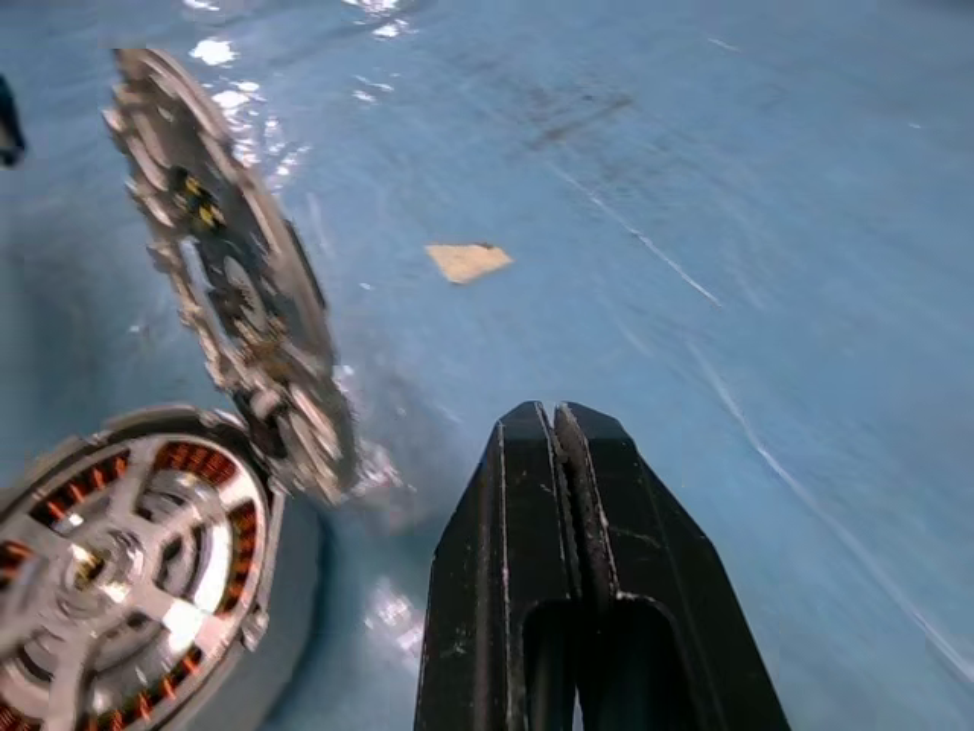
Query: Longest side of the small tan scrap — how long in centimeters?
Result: 3.0 centimeters
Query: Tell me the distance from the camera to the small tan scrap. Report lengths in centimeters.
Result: 23.3 centimeters
